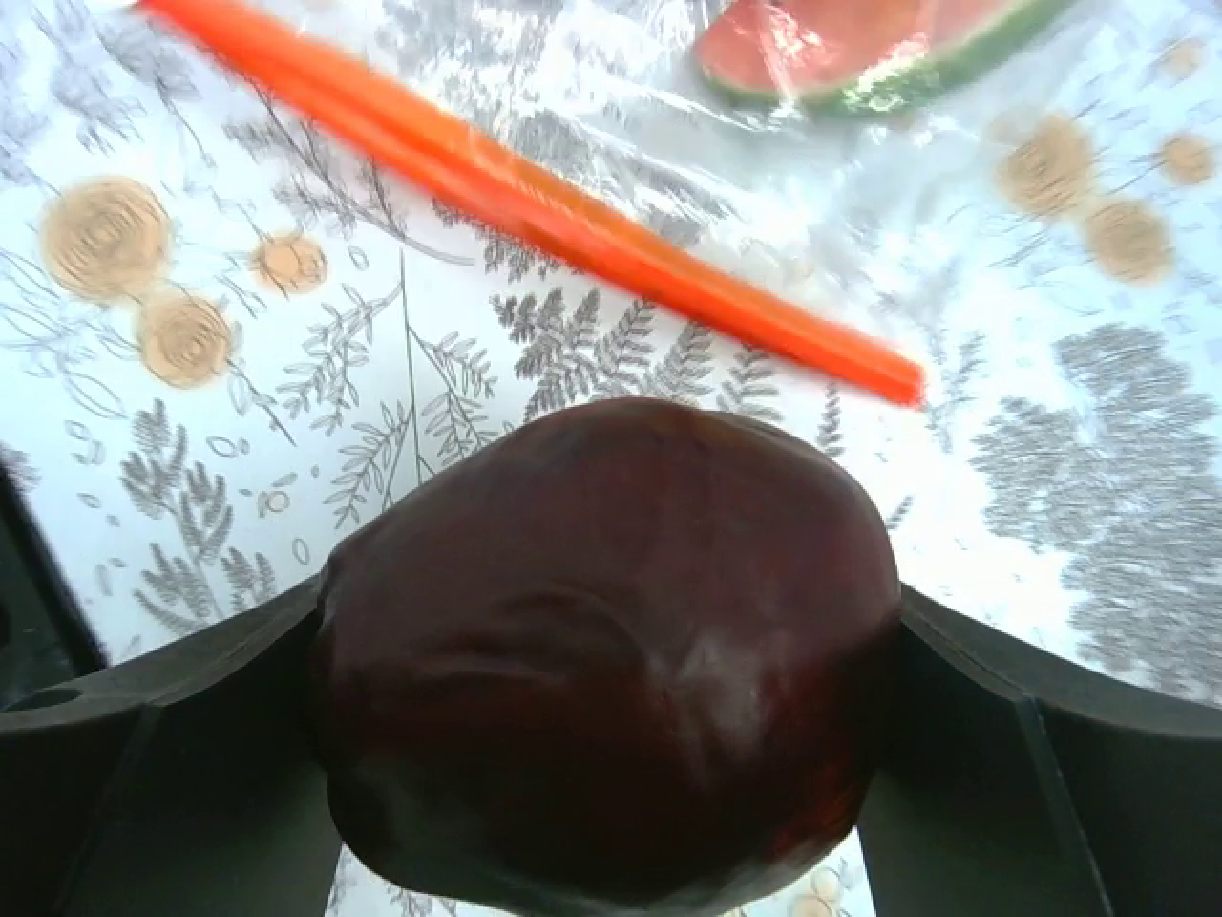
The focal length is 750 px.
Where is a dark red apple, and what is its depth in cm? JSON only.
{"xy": [604, 660], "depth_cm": 8.4}
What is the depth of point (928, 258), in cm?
24.7
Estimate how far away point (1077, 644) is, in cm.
23.6
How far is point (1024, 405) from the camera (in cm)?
24.4
